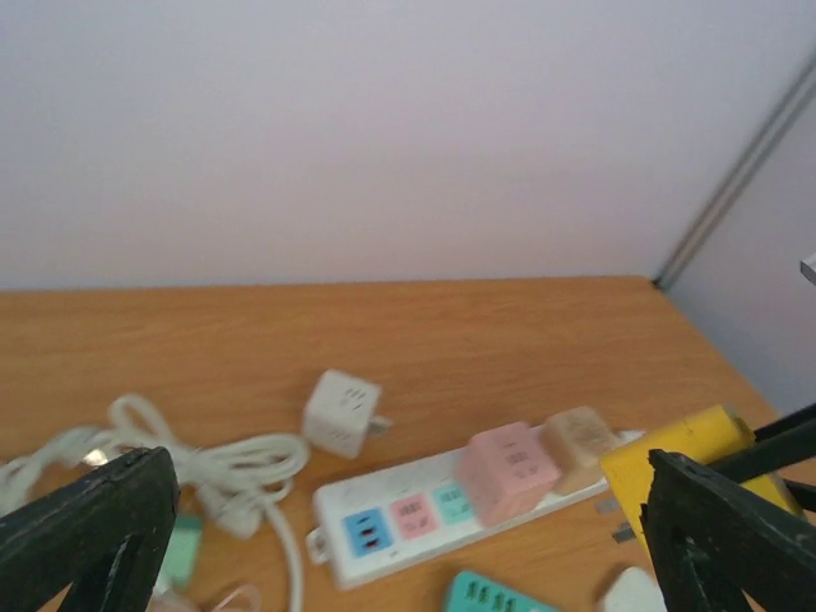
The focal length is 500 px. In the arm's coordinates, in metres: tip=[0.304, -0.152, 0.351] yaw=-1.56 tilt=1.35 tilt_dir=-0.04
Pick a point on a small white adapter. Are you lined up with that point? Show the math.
Small white adapter: pixel (338, 415)
Spot straight below the gripper: below the image
Error right in the image ≈ 0.004 m
Error up in the image ≈ 0.233 m
Image right, in the arm's axes = (cos(yaw), sin(yaw)) = (cos(-1.56), sin(-1.56)) = (0.011, -1.000)
Image up, in the arm's axes = (-sin(yaw), cos(yaw)) = (1.000, 0.011)
Move = error right × image right + error up × image up = 0.004 × (0.011, -1.000) + 0.233 × (1.000, 0.011) = (0.233, -0.001) m
Target = tip + move = (0.304, -0.152) + (0.233, -0.001) = (0.537, -0.153) m
Length of the move = √(0.233² + (-0.001)²) = 0.233 m
Lined up (within 0.02 m)? 0.233 ≥ 0.02, so no
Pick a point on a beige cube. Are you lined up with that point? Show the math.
Beige cube: pixel (576, 436)
Spot straight below the gripper: below the image
Error right in the image ≈ 0.217 m
Error up in the image ≈ 0.225 m
Image right, in the arm's axes = (cos(yaw), sin(yaw)) = (cos(-1.56), sin(-1.56)) = (0.011, -1.000)
Image up, in the arm's axes = (-sin(yaw), cos(yaw)) = (1.000, 0.011)
Move = error right × image right + error up × image up = 0.217 × (0.011, -1.000) + 0.225 × (1.000, 0.011) = (0.227, -0.215) m
Target = tip + move = (0.304, -0.152) + (0.227, -0.215) = (0.531, -0.367) m
Length of the move = √(0.227² + (-0.215)²) = 0.313 m
Lined up (within 0.02 m)? 0.313 ≥ 0.02, so no
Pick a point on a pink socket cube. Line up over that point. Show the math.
Pink socket cube: pixel (505, 472)
Spot straight below the gripper: below the image
Error right in the image ≈ 0.142 m
Error up in the image ≈ 0.177 m
Image right, in the arm's axes = (cos(yaw), sin(yaw)) = (cos(-1.56), sin(-1.56)) = (0.011, -1.000)
Image up, in the arm's axes = (-sin(yaw), cos(yaw)) = (1.000, 0.011)
Move = error right × image right + error up × image up = 0.142 × (0.011, -1.000) + 0.177 × (1.000, 0.011) = (0.179, -0.140) m
Target = tip + move = (0.304, -0.152) + (0.179, -0.140) = (0.483, -0.292) m
Length of the move = √(0.179² + (-0.140)²) = 0.227 m
Lined up to begin with (within 0.02 m)? 0.227 ≥ 0.02, so no
